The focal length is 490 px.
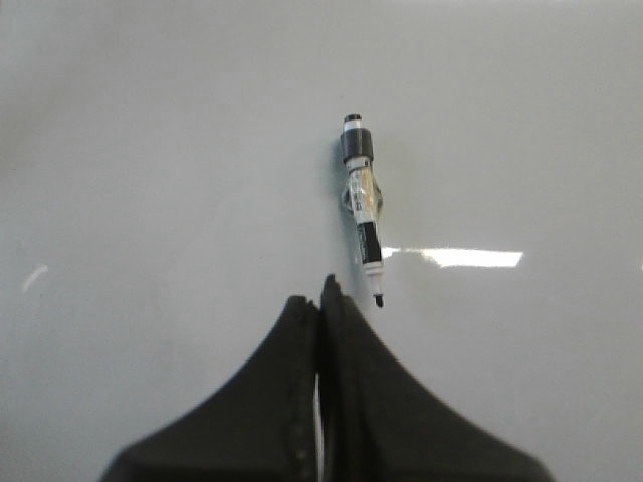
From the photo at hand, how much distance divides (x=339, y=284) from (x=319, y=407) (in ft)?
0.775

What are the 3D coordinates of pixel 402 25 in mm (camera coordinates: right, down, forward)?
(64, -155, 397)

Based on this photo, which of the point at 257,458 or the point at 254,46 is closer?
the point at 257,458

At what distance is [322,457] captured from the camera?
81 millimetres

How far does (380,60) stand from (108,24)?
21.9 cm

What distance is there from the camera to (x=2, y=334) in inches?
14.17

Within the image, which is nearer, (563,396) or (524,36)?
(563,396)

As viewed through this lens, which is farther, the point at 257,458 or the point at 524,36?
the point at 524,36

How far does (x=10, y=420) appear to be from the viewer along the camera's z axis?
35.2cm

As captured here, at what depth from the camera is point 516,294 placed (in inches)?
14.32

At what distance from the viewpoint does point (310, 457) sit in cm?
6.4

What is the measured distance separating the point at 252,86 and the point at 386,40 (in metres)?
0.113

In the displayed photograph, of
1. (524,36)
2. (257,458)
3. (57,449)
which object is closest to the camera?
(257,458)

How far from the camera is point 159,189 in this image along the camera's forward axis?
376 millimetres

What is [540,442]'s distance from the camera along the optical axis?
13.70 inches

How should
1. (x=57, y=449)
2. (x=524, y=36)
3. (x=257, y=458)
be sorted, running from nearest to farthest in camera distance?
(x=257, y=458)
(x=57, y=449)
(x=524, y=36)

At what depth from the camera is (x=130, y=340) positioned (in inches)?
14.16

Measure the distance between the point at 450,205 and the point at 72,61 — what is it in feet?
1.033

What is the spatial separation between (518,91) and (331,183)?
16.4 cm

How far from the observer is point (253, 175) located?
378 mm

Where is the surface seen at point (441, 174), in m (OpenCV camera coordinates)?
(0.091, -0.034, 0.378)

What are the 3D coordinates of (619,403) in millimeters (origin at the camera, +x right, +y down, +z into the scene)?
(210, 131, 351)

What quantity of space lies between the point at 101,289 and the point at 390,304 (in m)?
0.213
